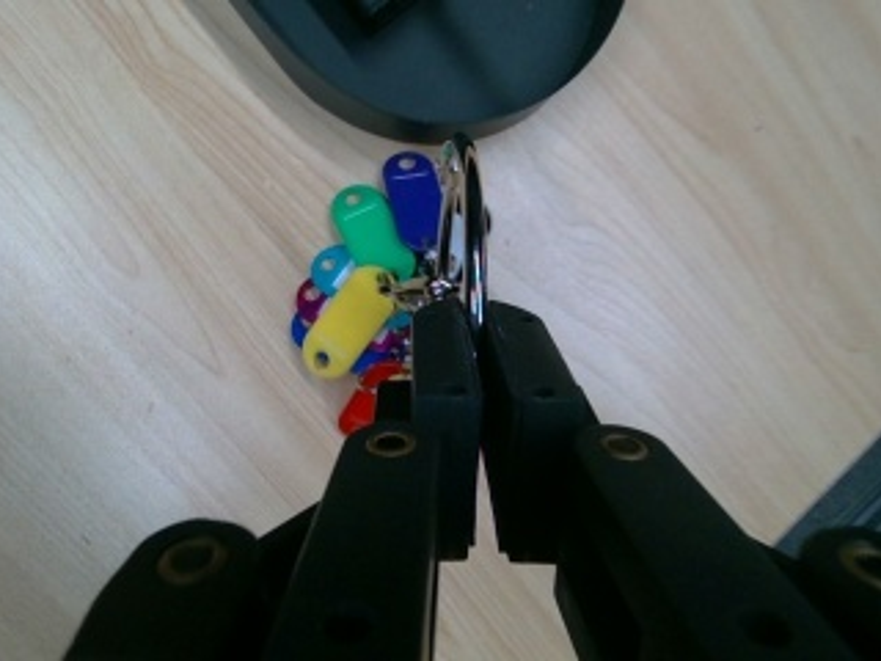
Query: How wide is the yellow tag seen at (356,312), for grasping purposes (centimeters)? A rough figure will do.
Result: 2 centimeters.
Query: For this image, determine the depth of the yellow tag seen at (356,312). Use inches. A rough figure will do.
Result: 9 inches.
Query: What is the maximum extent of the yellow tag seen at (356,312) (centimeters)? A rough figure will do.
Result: 4 centimeters.
